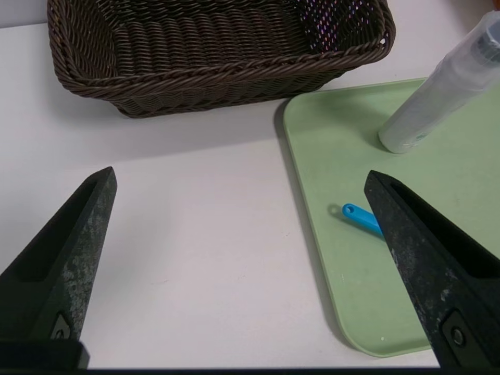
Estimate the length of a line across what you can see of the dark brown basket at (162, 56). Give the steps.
True span ≈ 28.0 cm
Opposite edges: (53, 58), (381, 58)
Apparent span = 381 − 53 = 328 px
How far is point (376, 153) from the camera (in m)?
0.36
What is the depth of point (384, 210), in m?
0.11
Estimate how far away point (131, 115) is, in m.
0.37
